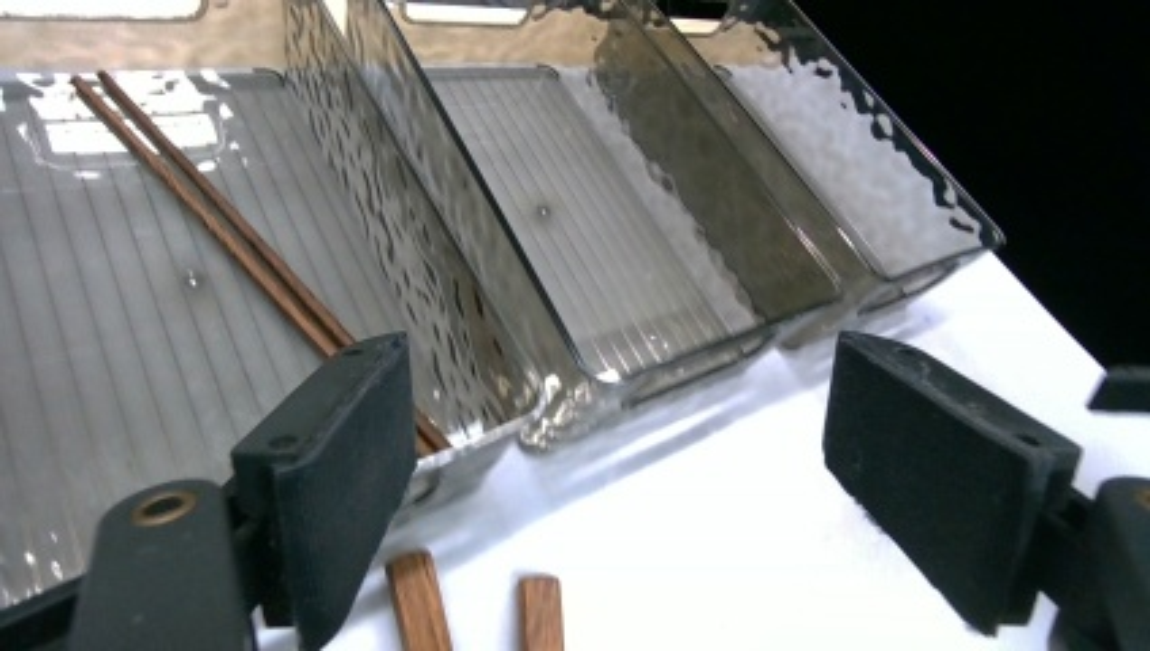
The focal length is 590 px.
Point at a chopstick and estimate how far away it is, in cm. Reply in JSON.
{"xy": [278, 280], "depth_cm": 25.5}
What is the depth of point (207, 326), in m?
0.236
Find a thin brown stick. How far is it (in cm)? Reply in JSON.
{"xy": [416, 600], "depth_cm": 20.0}
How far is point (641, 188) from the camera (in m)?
0.377
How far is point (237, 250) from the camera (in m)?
0.251
